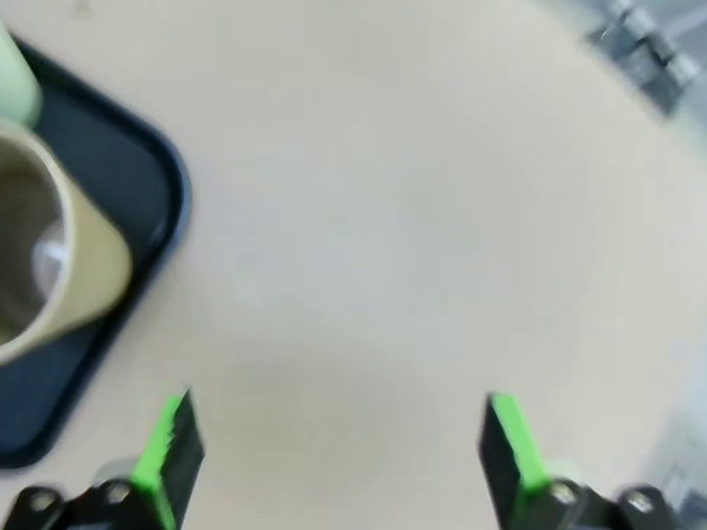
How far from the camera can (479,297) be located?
0.357 meters

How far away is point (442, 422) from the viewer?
34.8 centimetres

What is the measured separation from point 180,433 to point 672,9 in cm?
206.0

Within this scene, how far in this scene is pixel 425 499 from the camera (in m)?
0.344

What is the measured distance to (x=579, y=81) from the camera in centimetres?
38.9

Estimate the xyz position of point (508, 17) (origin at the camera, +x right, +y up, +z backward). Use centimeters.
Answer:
(12.8, 20.0, -37.6)

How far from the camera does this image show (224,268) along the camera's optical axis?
1.034ft

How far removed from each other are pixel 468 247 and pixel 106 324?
0.245 metres

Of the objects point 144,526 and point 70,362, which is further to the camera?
point 70,362

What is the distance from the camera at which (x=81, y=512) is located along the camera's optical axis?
0.273ft

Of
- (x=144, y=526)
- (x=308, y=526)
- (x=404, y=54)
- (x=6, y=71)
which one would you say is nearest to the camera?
(x=144, y=526)

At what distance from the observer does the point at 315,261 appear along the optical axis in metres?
0.329

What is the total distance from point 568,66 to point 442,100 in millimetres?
130

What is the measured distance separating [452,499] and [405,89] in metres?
0.298

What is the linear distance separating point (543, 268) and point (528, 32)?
0.193 meters

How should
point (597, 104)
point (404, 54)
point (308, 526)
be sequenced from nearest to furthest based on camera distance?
point (308, 526), point (404, 54), point (597, 104)

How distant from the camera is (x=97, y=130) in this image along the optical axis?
292mm

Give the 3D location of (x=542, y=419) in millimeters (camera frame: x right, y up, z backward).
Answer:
(146, -118, -368)

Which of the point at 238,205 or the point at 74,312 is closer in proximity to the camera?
the point at 74,312

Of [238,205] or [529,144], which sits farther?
[529,144]

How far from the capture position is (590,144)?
389 millimetres

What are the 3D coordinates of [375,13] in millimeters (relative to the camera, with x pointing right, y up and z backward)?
(18, 183, -347)
